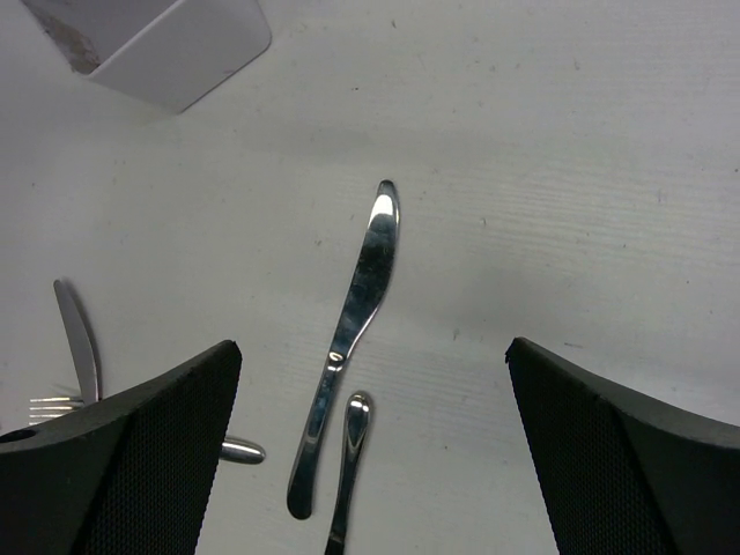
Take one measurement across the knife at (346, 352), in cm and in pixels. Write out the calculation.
Physical span ≈ 22.0 cm
Edges: (296, 518), (396, 193)
Apparent span = √((396 − 296)² + (518 − 193)²) = 340 px
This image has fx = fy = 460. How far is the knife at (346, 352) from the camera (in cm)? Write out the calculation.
Distance = focal length × physical span / apparent span = 460 × 22.0 / 340 = 29.8 cm
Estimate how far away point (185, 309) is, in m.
0.32
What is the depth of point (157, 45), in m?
0.25
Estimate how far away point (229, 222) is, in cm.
30.8
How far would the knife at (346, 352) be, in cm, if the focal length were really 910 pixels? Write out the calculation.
Distance = focal length × physical span / apparent span = 910 × 22.0 / 340 = 58.9 cm
